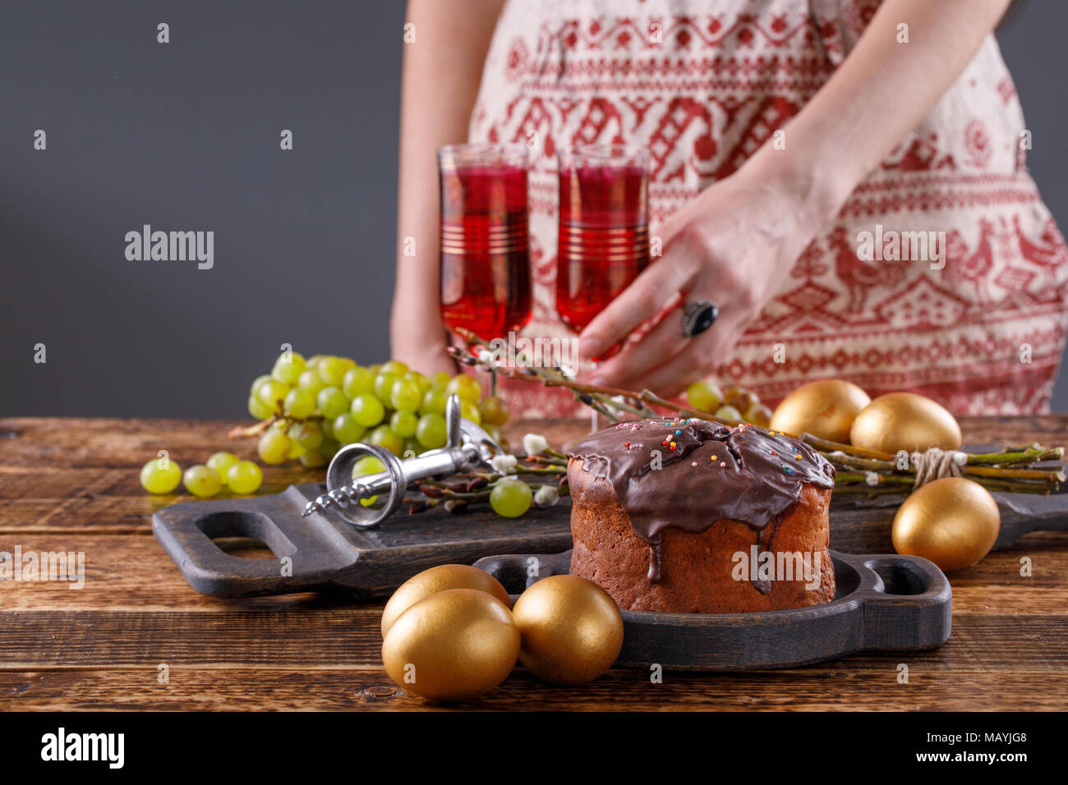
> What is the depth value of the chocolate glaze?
687 mm from the camera.
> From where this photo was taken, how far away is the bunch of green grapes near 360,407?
Close to 963 mm.
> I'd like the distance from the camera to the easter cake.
681 mm from the camera.
